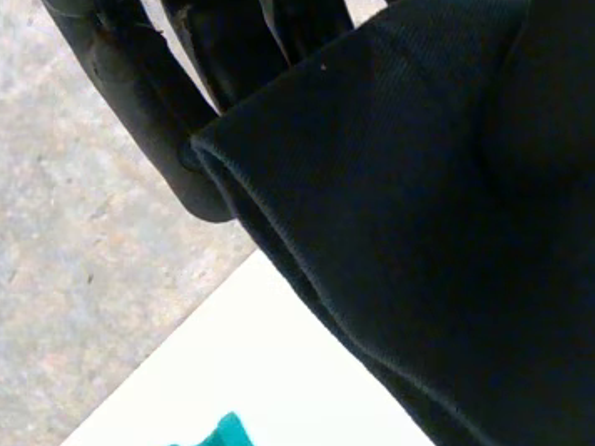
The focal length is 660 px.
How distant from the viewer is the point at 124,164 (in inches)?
25.48

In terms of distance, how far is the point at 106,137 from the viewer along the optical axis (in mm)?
635

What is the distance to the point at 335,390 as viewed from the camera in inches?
18.51

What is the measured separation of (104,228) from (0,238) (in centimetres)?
8.8

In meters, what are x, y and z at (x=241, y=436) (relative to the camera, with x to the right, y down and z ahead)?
(-0.039, 0.155, 0.482)

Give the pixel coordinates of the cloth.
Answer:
(542,248)

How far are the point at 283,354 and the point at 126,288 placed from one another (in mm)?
210

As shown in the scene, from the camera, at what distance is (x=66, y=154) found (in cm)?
62.5

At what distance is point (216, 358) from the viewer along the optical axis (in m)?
0.604

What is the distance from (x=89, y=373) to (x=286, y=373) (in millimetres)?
252

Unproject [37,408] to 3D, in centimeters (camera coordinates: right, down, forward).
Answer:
(-24.8, 17.9, 66.5)

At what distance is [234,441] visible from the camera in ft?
1.581

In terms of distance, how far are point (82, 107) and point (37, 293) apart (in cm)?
17.8

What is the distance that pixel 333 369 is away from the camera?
48.7cm

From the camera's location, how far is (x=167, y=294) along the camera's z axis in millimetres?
693
